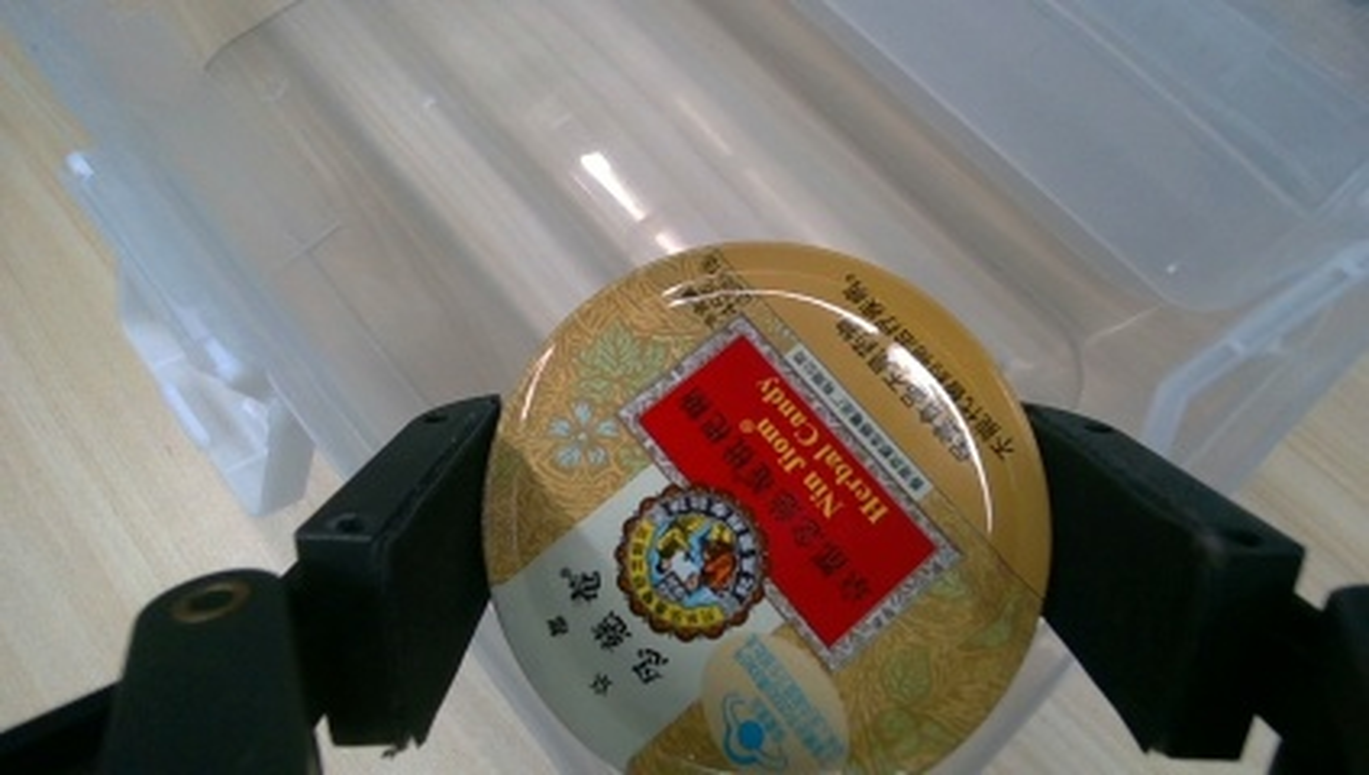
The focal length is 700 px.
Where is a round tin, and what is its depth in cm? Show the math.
Position in the image: (766, 521)
Endpoints: (489, 506), (1044, 506)
Size in pixels = 1044 − 489 = 555 px
Physical size ≈ 6.4 cm
Distance from the camera = focal length × physical size / size in pixels = 700 × 6.4 / 555 = 8.1 cm
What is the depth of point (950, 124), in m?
0.259
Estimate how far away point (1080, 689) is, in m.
0.205
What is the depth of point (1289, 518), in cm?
22.1
